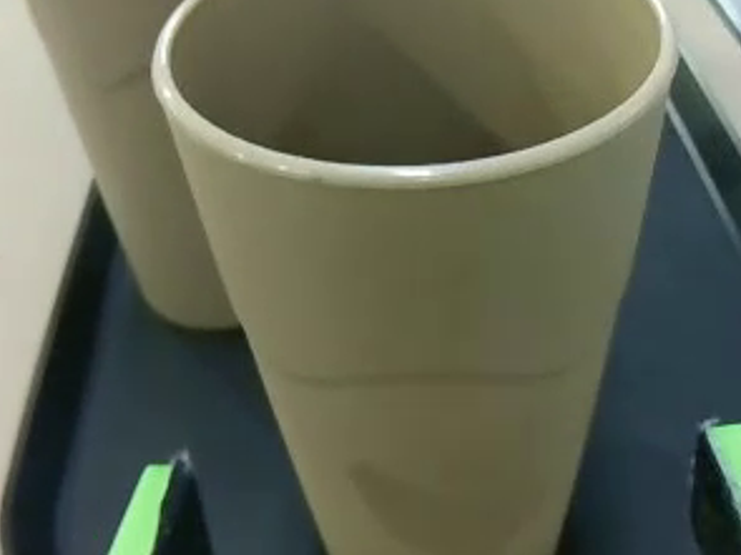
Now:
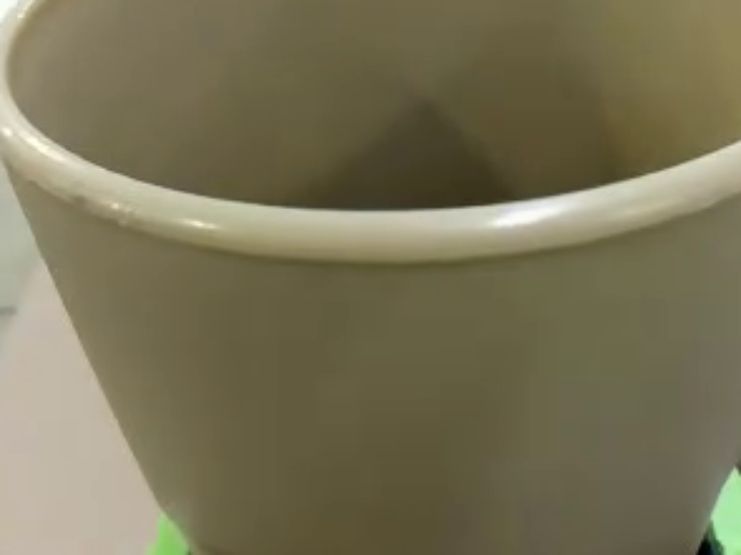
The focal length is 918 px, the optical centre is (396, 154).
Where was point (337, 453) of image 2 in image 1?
on the gripper
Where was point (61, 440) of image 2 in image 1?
out of view
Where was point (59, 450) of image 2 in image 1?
out of view
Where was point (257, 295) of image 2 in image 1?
on the gripper
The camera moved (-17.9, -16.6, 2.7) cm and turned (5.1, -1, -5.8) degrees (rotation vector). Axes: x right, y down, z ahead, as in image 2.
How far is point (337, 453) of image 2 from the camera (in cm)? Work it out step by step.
Same point in image 1: it moves with the camera, so can't triangulate
Depth ~ 6.4 cm
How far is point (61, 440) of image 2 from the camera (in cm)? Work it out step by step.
Same point in image 1: out of view, so can't triangulate
Depth ~ 43.7 cm
